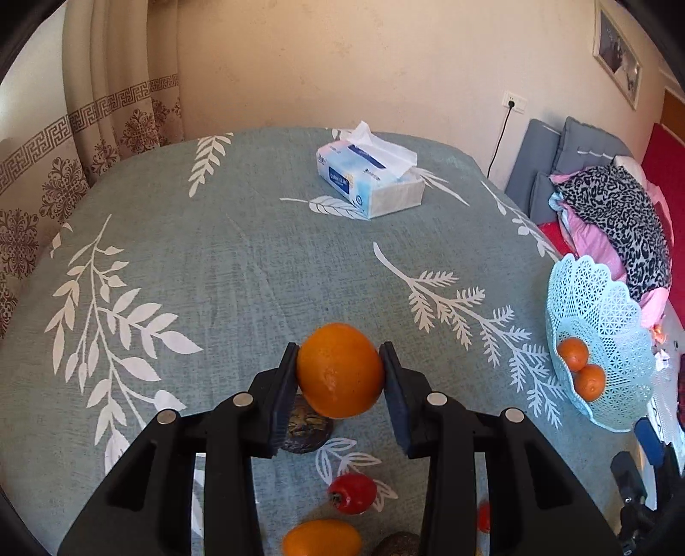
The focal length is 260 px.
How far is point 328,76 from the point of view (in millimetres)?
774

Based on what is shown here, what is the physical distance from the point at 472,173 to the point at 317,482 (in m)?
0.526

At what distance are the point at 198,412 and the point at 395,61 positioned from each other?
1.184 m

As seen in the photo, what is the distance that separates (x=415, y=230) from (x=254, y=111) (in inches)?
35.23

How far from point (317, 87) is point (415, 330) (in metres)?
0.992

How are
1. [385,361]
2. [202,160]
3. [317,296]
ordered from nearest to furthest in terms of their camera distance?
[385,361]
[317,296]
[202,160]

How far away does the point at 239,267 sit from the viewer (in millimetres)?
238

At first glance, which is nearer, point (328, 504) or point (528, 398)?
point (328, 504)

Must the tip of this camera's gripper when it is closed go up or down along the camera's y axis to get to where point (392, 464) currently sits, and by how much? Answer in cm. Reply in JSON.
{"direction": "down", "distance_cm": 8.8}

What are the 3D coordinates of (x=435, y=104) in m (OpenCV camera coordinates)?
(0.425, -0.789, 0.915)

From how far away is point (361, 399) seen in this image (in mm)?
98

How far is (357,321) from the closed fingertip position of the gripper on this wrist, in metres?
0.087

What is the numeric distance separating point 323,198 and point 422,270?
0.153 m

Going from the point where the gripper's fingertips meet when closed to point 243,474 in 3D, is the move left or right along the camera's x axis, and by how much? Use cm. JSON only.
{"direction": "left", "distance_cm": 2.3}

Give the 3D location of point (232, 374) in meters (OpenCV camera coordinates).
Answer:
(-0.079, 0.067, 0.176)

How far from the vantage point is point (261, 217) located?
0.933ft

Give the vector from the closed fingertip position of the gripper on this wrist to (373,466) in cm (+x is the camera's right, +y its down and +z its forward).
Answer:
(2.3, 8.8, 1.4)

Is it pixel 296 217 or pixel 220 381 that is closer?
pixel 220 381

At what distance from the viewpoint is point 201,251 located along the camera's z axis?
245 mm

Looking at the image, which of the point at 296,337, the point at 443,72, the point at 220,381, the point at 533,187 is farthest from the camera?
the point at 533,187

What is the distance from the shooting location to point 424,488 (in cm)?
13.3

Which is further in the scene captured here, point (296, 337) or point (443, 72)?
point (443, 72)

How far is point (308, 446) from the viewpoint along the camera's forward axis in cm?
13.7

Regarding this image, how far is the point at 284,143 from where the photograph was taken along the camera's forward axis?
1.260 ft

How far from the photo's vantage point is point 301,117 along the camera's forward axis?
2.899 ft

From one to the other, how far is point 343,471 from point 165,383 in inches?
5.72

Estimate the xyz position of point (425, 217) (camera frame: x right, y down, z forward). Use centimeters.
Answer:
(11.0, -8.3, 31.8)
